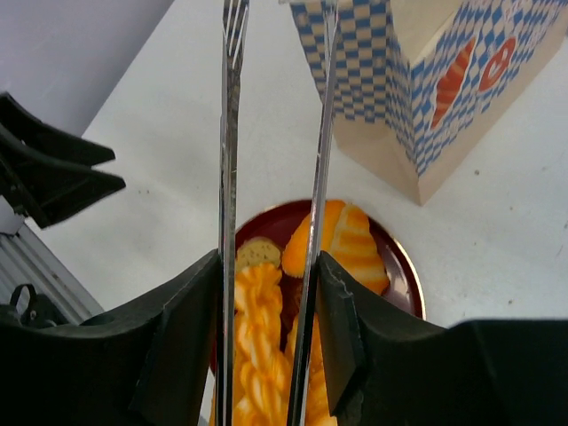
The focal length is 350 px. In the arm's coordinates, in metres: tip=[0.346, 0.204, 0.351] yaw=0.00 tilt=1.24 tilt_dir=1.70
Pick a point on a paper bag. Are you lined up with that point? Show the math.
Paper bag: at (417, 98)
Spot straight below the gripper: (368, 310)
Error right in the image ≈ 0.074 m
Error up in the image ≈ 0.135 m
Image right, in the arm's axes = (cos(yaw), sin(yaw)) = (cos(0.00), sin(0.00)) = (1.000, 0.000)
Image up, in the arm's axes = (-sin(yaw), cos(yaw)) = (0.000, 1.000)
Move = error right × image right + error up × image up = 0.074 × (1.000, 0.000) + 0.135 × (0.000, 1.000) = (0.074, 0.135) m
Goal = tip + move = (0.346, 0.204) + (0.074, 0.135) = (0.420, 0.339) m
Length of the move = √(0.074² + 0.135²) = 0.154 m
Lined up (within 0.02 m)? 0.154 ≥ 0.02, so no
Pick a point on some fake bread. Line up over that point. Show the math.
Fake bread: at (258, 356)
Spot straight below the gripper: (368, 310)
Error right in the image ≈ -0.116 m
Error up in the image ≈ -0.055 m
Image right, in the arm's axes = (cos(yaw), sin(yaw)) = (cos(0.00), sin(0.00)) = (1.000, 0.000)
Image up, in the arm's axes = (-sin(yaw), cos(yaw)) = (0.000, 1.000)
Move = error right × image right + error up × image up = -0.116 × (1.000, 0.000) + (-0.055) × (0.000, 1.000) = (-0.116, -0.055) m
Goal = tip + move = (0.346, 0.204) + (-0.116, -0.055) = (0.230, 0.149) m
Length of the move = √((-0.116)² + (-0.055)²) = 0.128 m
Lined up before moving (within 0.02 m)? 0.128 ≥ 0.02, so no
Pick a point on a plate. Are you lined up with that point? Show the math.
Plate: at (401, 297)
Spot straight below the gripper: (368, 310)
Error right in the image ≈ 0.042 m
Error up in the image ≈ 0.014 m
Image right, in the arm's axes = (cos(yaw), sin(yaw)) = (cos(0.00), sin(0.00)) = (1.000, 0.000)
Image up, in the arm's axes = (-sin(yaw), cos(yaw)) = (0.000, 1.000)
Move = error right × image right + error up × image up = 0.042 × (1.000, 0.000) + 0.014 × (0.000, 1.000) = (0.042, 0.014) m
Goal = tip + move = (0.346, 0.204) + (0.042, 0.014) = (0.388, 0.218) m
Length of the move = √(0.042² + 0.014²) = 0.044 m
Lined up (within 0.02 m)? 0.044 ≥ 0.02, so no
